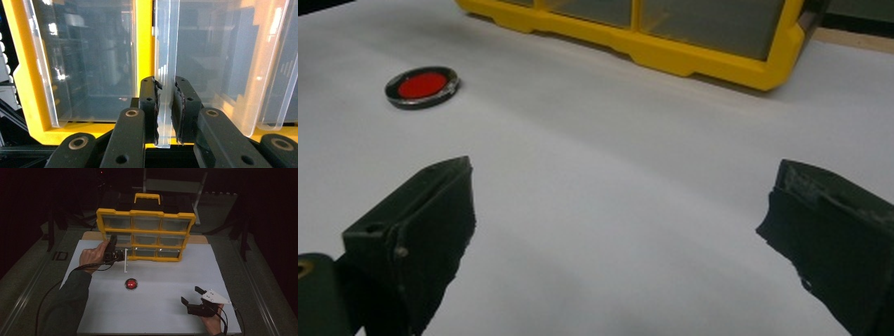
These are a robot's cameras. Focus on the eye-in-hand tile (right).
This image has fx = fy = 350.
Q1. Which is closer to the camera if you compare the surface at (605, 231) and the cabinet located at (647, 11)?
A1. surface at (605, 231)

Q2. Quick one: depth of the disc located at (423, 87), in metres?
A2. 0.295

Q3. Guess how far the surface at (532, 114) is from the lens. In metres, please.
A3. 0.275

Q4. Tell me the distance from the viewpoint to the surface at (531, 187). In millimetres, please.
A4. 218

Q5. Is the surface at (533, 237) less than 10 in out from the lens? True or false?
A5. True.

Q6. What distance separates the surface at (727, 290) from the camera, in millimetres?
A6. 166

